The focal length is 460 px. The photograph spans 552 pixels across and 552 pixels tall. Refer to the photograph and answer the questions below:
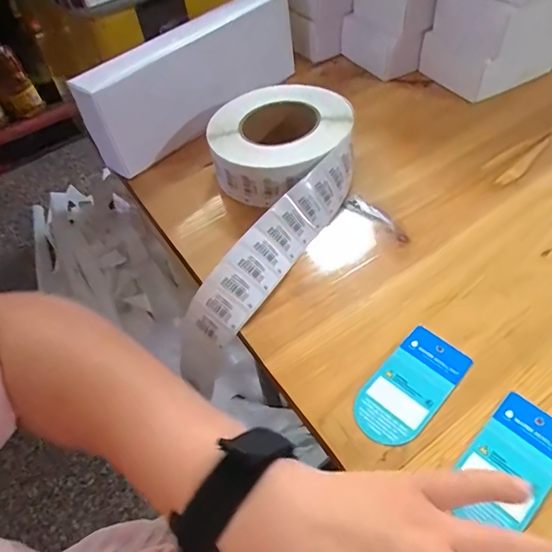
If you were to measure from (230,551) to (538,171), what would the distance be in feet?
1.439

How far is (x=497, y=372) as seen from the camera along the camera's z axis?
1.070ft

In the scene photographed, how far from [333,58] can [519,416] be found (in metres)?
0.518

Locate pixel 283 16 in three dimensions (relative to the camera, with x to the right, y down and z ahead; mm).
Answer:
(10, -315, 558)

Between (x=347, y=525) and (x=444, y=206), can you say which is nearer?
(x=347, y=525)

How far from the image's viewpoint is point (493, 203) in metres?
0.431

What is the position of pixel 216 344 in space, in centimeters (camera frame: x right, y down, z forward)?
(-4.9, 5.6, 37.7)

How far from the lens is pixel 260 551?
201 mm

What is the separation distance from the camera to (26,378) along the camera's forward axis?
0.934 ft

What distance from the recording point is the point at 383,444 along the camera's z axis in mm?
304

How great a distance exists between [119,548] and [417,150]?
0.498 metres

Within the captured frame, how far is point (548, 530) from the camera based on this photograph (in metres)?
0.263

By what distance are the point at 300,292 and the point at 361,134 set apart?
0.740ft

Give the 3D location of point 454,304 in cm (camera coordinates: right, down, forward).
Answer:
(14.1, 2.2, 36.2)

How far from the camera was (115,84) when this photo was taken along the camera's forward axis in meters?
0.456

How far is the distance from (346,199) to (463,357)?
190 mm

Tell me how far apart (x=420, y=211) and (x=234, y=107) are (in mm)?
216

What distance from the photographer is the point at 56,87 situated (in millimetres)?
1566

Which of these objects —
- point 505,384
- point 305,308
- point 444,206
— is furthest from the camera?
point 444,206

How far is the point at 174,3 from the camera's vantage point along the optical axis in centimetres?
57.5

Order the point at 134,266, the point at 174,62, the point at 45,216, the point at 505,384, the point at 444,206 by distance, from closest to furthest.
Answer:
the point at 505,384, the point at 444,206, the point at 174,62, the point at 134,266, the point at 45,216

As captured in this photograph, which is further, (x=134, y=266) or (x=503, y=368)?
(x=134, y=266)

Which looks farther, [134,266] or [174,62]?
[134,266]
